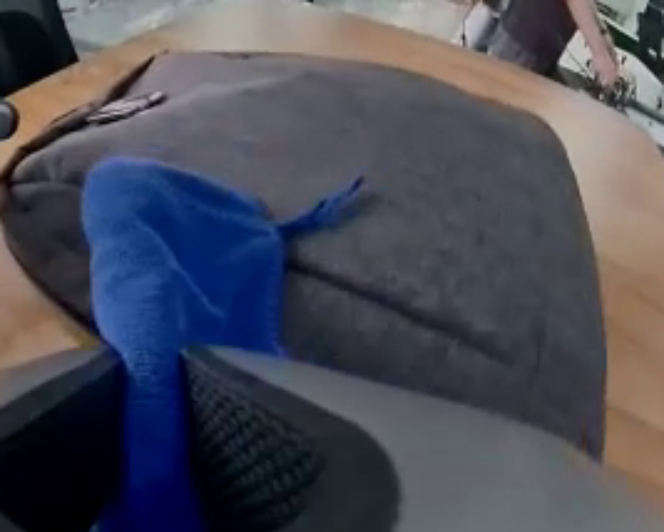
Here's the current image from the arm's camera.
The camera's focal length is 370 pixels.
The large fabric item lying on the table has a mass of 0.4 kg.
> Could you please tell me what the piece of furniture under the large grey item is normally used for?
A table is normally used for putting things on while working or eating.
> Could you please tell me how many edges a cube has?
Twelve edges
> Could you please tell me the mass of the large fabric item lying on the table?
Its mass is 0.4 kg.
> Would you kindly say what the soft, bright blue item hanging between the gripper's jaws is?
It is a piece of blue fabric that looks like a cloth or glove.
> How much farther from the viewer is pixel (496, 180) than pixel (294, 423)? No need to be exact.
About 5 inches.
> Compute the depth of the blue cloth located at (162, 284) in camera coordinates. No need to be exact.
About 4 inches.
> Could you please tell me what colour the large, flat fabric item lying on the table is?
It is dark grey.
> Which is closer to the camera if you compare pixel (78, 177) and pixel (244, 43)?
Pixel (78, 177).
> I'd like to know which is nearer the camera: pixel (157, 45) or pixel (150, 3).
Pixel (157, 45).
